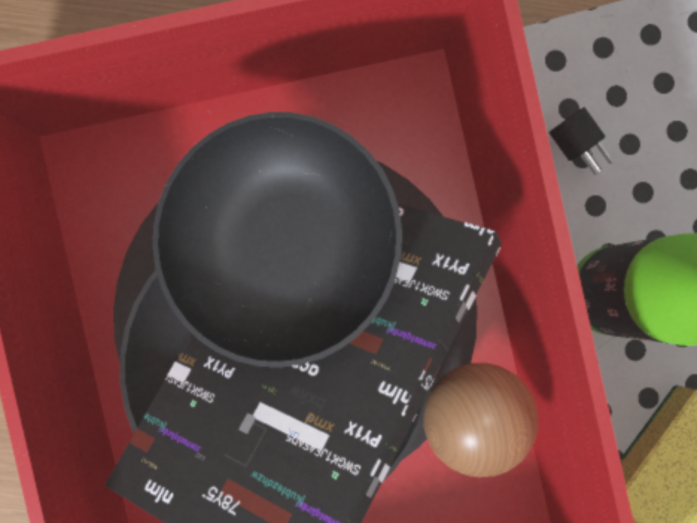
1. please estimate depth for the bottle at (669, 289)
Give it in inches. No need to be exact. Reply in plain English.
The camera's distance to the bottle at (669, 289) comes out to 19in.
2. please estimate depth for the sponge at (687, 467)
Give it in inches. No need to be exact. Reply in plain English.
The camera's distance to the sponge at (687, 467) comes out to 23in.
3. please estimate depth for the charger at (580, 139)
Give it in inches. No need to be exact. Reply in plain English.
The camera's distance to the charger at (580, 139) comes out to 24in.
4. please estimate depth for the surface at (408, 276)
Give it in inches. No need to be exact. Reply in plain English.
The camera's distance to the surface at (408, 276) comes out to 19in.
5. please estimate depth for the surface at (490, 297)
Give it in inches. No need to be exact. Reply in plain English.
The camera's distance to the surface at (490, 297) comes out to 25in.
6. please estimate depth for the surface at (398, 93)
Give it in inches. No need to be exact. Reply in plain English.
The camera's distance to the surface at (398, 93) comes out to 25in.
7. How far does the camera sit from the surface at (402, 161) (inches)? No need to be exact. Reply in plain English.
Measured from the camera, the surface at (402, 161) is 25in away.
